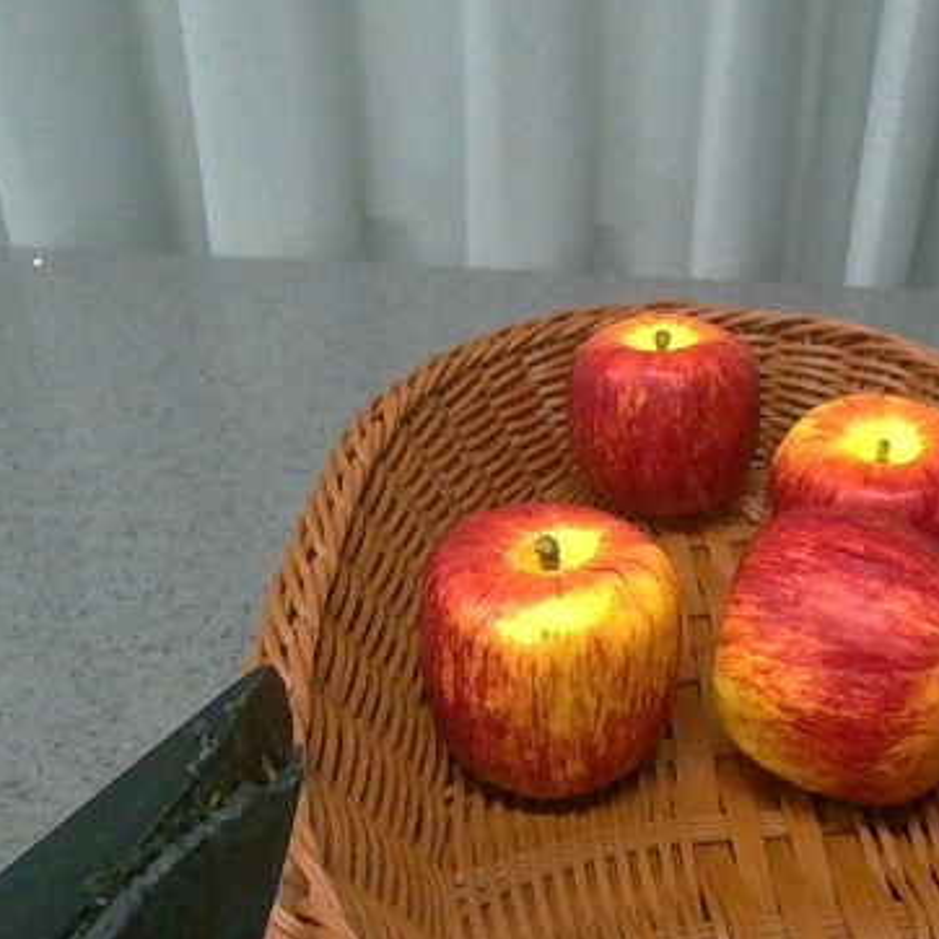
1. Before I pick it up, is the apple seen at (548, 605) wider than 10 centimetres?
Nope
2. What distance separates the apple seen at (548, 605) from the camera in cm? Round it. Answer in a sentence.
That's 24 centimetres.
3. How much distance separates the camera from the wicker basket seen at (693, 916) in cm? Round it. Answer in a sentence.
It's 24 centimetres away.
